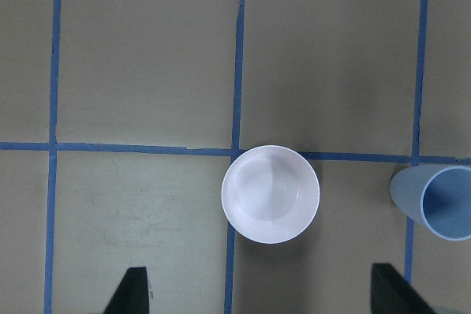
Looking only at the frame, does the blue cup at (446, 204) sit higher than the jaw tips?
Yep.
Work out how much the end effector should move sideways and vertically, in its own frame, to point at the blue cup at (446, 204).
The gripper should go 25.1 centimetres to the right and 5.1 centimetres down.
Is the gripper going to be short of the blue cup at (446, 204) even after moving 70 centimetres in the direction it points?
Nope
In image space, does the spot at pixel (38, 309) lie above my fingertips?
Nope.
